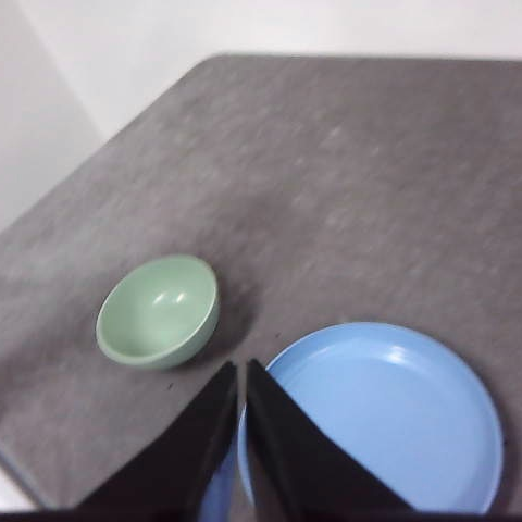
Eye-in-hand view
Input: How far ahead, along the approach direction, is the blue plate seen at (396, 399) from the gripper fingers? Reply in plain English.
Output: Projected onto the approach axis, the distance from the fingertips to the blue plate comes to 244 mm.
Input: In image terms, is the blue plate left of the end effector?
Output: No
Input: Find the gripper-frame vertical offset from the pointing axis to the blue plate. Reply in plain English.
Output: The tool-frame vertical offset from the gripper line to the blue plate comes out to 192 mm down.
